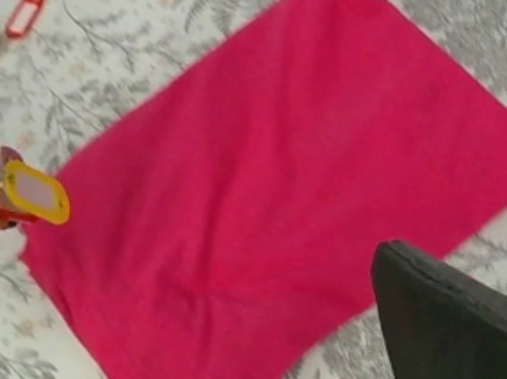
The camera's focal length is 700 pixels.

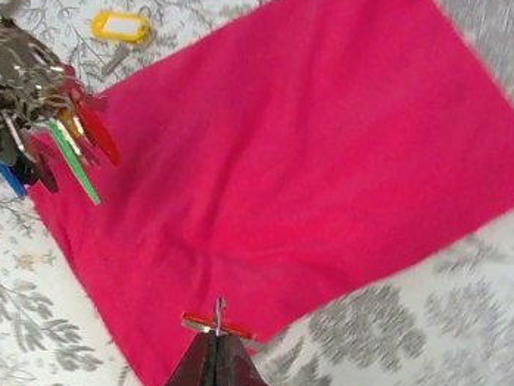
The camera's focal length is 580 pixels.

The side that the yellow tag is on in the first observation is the left.
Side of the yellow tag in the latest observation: left.
